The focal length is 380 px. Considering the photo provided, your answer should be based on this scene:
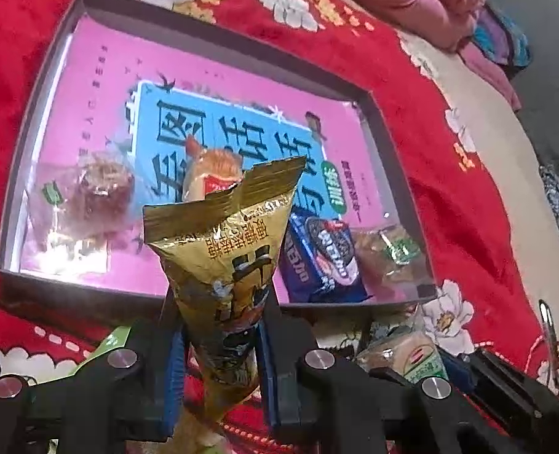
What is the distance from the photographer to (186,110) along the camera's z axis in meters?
0.263

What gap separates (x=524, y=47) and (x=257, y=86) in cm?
163.8

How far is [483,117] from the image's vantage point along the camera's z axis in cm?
84.2

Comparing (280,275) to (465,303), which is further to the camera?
(465,303)

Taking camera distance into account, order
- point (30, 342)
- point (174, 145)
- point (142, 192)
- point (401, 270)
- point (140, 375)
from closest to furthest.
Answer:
point (140, 375)
point (30, 342)
point (142, 192)
point (174, 145)
point (401, 270)

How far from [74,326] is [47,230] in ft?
0.171

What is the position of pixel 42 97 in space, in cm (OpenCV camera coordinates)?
(-13.8, -7.4, 18.2)

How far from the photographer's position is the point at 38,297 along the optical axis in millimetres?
149

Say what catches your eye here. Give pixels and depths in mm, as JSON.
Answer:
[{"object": "box", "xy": [18, 197], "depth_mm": 157}, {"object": "gold packet", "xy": [227, 258], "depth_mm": 82}]

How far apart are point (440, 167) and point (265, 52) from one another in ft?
0.867

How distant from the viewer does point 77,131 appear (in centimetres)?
20.2

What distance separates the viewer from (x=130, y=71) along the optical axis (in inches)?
9.66

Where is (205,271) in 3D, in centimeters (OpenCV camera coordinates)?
(-1.6, 1.0, 8.0)

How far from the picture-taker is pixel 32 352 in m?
0.141

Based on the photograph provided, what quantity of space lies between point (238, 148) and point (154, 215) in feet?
0.684

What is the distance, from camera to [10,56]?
0.607 ft

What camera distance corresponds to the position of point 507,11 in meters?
1.429

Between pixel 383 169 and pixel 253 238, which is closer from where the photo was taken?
pixel 253 238
